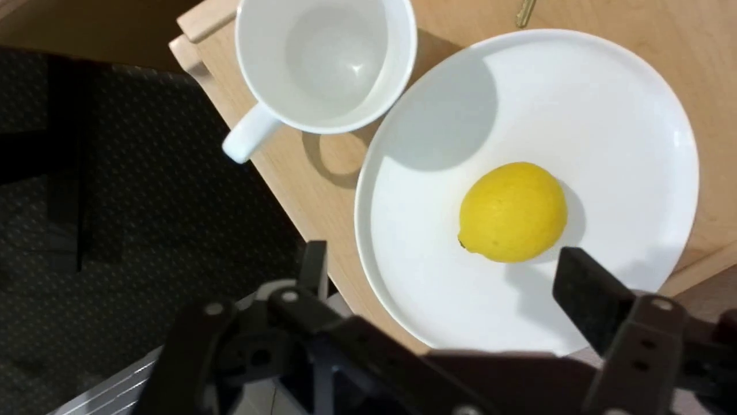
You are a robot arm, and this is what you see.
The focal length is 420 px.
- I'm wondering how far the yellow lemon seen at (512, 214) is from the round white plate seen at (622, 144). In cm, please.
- Around 12.0 cm, point to point.
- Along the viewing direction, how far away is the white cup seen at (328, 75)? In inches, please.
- I'd say 11.9 in.
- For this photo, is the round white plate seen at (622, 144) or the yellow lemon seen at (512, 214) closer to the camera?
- Looks like the yellow lemon.
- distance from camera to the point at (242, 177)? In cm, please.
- That's 105.7 cm.
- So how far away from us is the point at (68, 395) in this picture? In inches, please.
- That's 47.4 in.
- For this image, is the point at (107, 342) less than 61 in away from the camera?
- Yes
